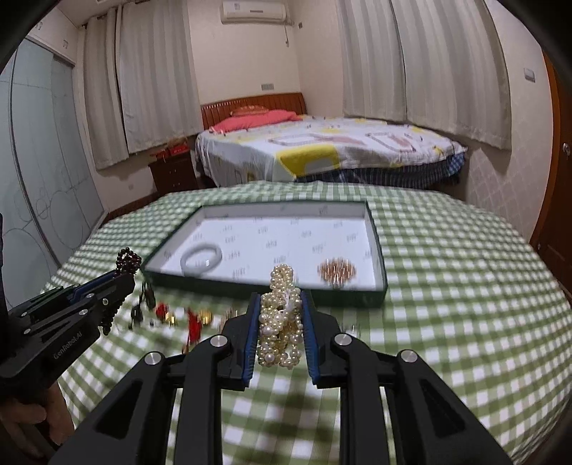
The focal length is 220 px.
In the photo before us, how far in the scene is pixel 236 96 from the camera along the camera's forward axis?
221.2 cm

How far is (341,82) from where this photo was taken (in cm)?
183.7

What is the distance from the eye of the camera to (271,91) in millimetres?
2351

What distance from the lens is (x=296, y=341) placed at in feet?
0.35

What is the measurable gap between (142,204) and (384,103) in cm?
268.3

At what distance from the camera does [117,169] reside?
1.93m

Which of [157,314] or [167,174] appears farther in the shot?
[167,174]

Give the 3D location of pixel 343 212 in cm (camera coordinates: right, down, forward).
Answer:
(11.4, -5.8, 37.7)

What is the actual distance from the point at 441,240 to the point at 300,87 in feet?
10.09

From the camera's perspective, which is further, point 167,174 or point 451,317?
point 167,174

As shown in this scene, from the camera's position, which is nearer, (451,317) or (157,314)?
(451,317)

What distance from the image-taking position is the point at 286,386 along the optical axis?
0.16 metres

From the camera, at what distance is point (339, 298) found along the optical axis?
21.5 centimetres

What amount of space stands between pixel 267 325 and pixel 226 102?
2747mm

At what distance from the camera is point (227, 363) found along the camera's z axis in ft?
0.22

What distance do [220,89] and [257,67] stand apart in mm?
584

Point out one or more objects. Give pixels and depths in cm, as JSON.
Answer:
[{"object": "green checked tablecloth", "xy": [447, 286], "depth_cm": 21.7}]

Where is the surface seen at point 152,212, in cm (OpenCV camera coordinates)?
(-36.7, -9.3, 55.3)
